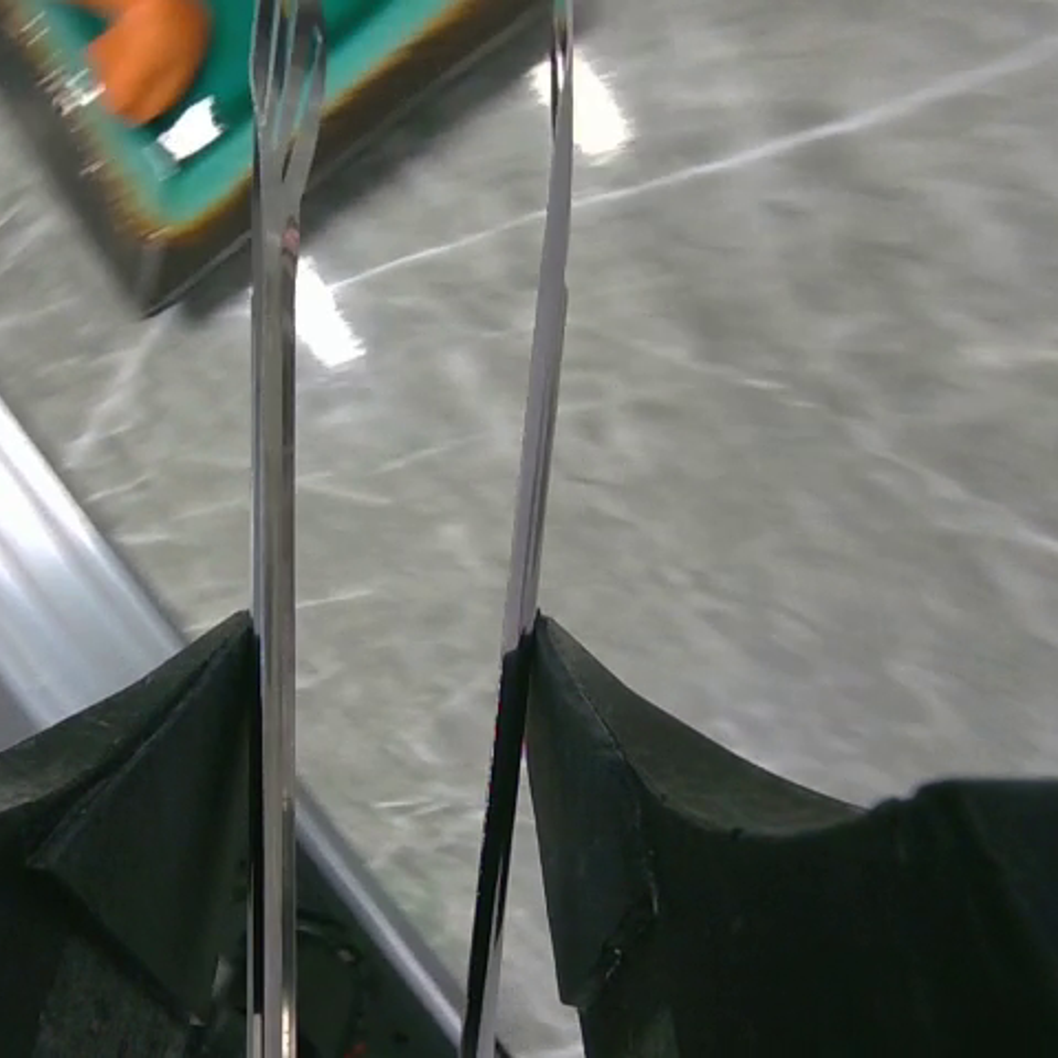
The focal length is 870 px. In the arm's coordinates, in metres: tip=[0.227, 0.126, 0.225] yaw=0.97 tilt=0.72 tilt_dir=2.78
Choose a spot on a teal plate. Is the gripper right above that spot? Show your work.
Teal plate: at (157, 188)
Where the gripper would land: (519, 479)
Offset right in the picture: about -0.145 m
Offset up in the picture: about 0.114 m
Picture right, in the arm's axes = (cos(yaw), sin(yaw)) = (cos(0.97), sin(0.97)) = (0.565, 0.825)
Picture up, in the arm's axes = (-sin(yaw), cos(yaw)) = (-0.825, 0.565)
Move = offset right * picture right + offset up * picture up = -0.145 * (0.565, 0.825) + 0.114 * (-0.825, 0.565) = (-0.176, -0.055) m
Target = tip + move = (0.227, 0.126) + (-0.176, -0.055) = (0.051, 0.071) m
Length of the move = sqrt((-0.176)^2 + (-0.055)^2) = 0.184 m
Lined up (within 0.02 m)? 0.184 >= 0.02, so no
